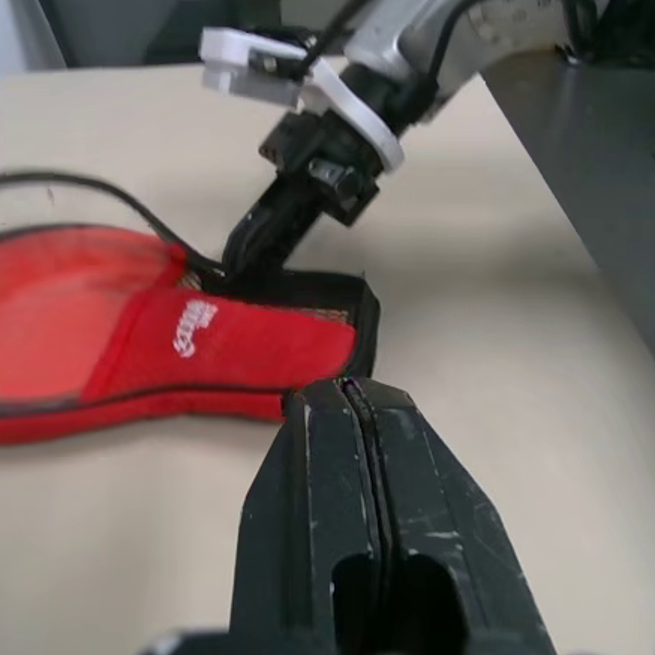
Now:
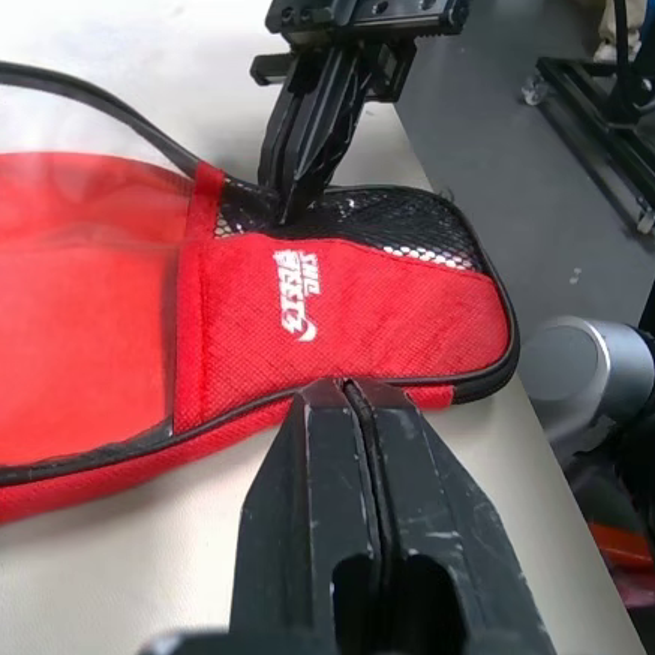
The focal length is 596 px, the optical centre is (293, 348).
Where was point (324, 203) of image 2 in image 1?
moved
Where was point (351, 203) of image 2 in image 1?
moved
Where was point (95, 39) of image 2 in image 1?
hidden
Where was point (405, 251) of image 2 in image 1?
moved
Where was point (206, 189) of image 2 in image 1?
moved
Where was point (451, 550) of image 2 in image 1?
on the gripper
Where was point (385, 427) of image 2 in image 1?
on the gripper
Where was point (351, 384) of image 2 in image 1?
on the gripper
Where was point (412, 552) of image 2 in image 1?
on the gripper
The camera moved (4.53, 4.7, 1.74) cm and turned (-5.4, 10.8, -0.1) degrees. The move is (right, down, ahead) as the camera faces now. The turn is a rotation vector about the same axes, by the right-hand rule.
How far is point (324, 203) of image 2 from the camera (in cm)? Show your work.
Same point in image 1: it moved, so can't triangulate
Depth by eye ≈ 25.2 cm
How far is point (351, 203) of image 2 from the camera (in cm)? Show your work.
Same point in image 1: it moved, so can't triangulate
Depth by eye ≈ 25.3 cm
